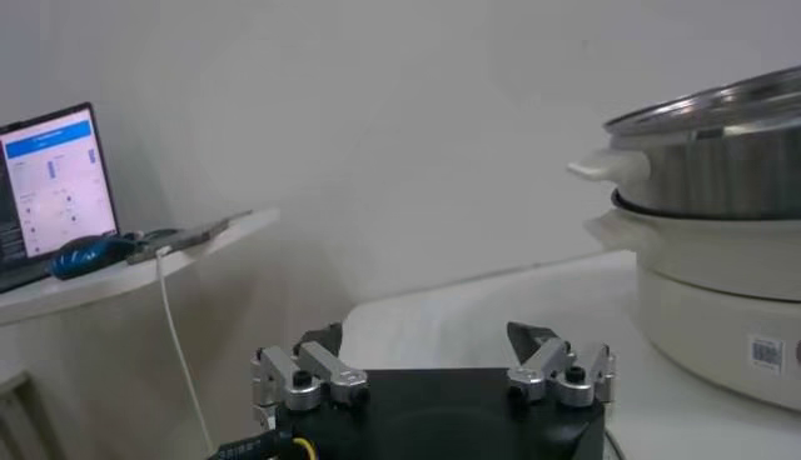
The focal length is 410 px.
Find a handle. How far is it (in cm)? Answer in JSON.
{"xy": [621, 166], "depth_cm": 32.2}
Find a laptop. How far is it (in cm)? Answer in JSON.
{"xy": [56, 203], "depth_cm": 68.6}
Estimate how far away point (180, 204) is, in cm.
75.6
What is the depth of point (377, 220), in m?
0.709
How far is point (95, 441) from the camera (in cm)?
97.4
